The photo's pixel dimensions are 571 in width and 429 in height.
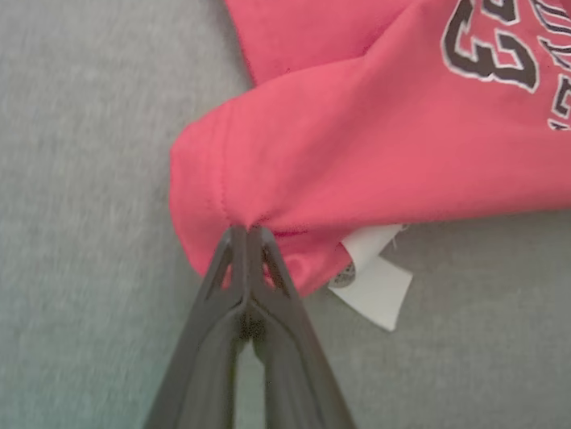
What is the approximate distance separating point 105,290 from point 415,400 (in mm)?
117

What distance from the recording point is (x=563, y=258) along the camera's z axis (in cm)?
21.4

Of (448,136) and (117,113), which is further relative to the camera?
(448,136)

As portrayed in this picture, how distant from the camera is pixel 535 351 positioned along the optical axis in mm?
185

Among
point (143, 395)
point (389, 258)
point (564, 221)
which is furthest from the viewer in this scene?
point (564, 221)

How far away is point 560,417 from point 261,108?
18.5 cm

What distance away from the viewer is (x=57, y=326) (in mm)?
105

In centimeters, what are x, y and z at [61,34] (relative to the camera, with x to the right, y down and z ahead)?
(-8.1, -6.6, 13.3)

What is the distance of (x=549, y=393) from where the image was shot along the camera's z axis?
0.595 feet

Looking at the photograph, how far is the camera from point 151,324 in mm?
117

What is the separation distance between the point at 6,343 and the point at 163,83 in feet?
0.33

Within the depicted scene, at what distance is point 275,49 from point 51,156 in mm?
102

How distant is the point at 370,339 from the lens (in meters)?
0.15

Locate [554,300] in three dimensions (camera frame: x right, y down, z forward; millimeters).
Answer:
(129, 41, 201)

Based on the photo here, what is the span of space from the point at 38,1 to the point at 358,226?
14.2 cm

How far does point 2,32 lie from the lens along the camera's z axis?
0.407ft

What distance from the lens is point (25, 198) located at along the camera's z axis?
111 mm

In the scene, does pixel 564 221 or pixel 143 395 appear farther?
pixel 564 221

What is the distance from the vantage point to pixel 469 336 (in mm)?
170

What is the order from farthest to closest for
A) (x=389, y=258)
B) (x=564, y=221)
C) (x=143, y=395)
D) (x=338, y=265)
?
1. (x=564, y=221)
2. (x=389, y=258)
3. (x=338, y=265)
4. (x=143, y=395)

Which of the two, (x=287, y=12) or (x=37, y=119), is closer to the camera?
(x=37, y=119)

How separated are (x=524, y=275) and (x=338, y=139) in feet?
0.40

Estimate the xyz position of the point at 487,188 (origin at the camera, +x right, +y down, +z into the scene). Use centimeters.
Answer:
(7.7, -1.0, 15.9)
